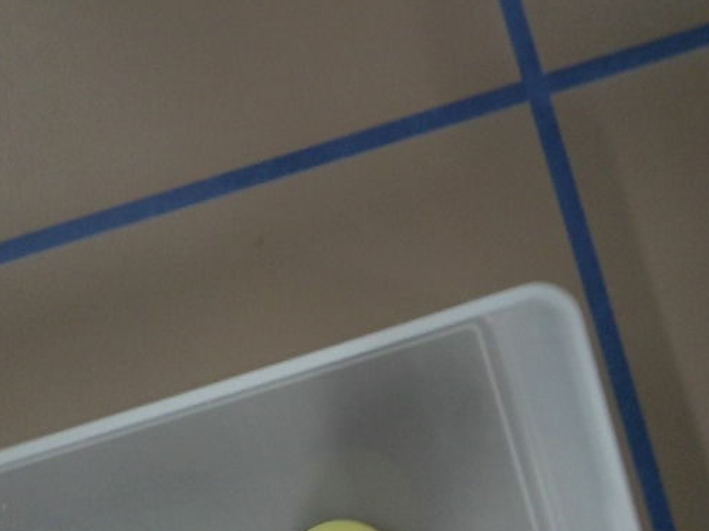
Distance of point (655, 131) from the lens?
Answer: 31.1 cm
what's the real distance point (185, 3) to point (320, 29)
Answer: 6.6 cm
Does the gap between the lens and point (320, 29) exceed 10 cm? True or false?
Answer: true
